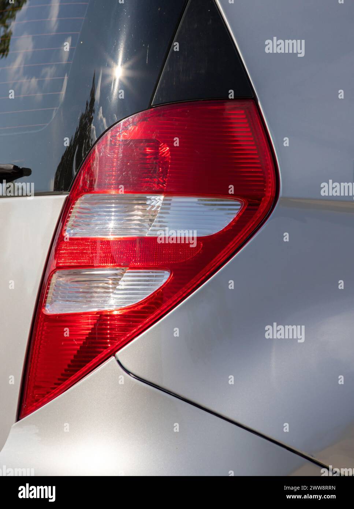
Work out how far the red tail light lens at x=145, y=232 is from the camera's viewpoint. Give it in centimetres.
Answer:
87.5
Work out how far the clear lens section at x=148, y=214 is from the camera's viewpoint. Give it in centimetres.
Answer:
87.5
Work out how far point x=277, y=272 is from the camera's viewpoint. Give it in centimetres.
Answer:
87.6
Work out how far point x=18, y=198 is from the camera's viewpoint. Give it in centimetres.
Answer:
92.2
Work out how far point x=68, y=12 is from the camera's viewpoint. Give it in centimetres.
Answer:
94.2
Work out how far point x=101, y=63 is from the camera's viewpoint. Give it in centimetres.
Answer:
89.5
